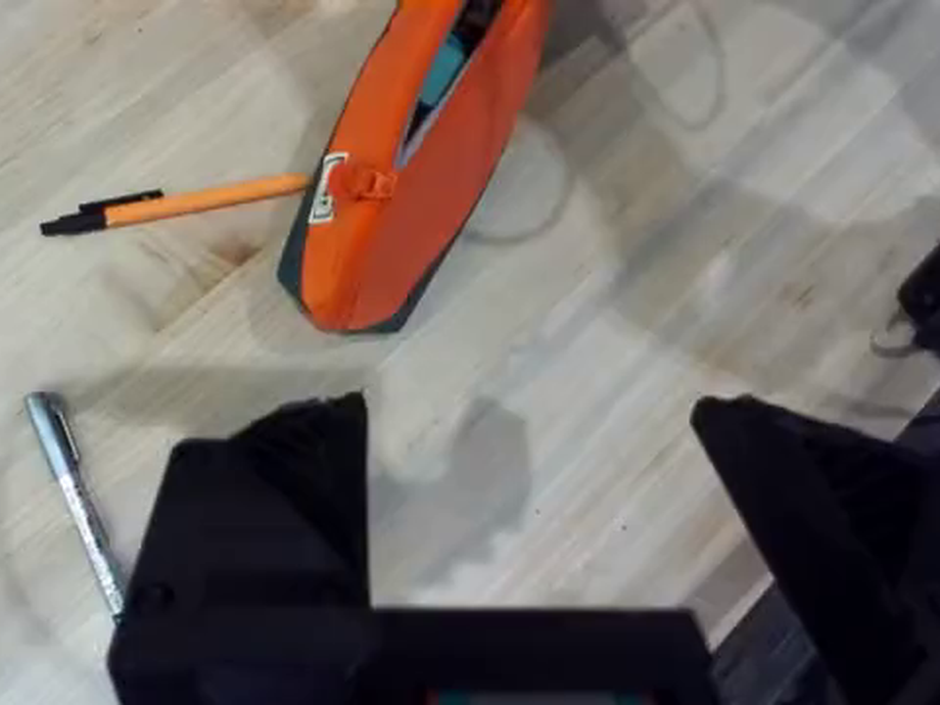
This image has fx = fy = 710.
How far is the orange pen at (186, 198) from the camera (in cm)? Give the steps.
Real size: about 14.3 cm
Opposite edges: (42, 225), (308, 177)
Apparent size = sqrt((308 - 42)^2 + (225 - 177)^2) = 270 px
Distance from the camera = focal length * real size / apparent size = 710 * 14.3 / 270 = 37.6 cm
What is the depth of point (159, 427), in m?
0.379
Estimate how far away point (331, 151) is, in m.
0.375
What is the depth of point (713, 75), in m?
0.471
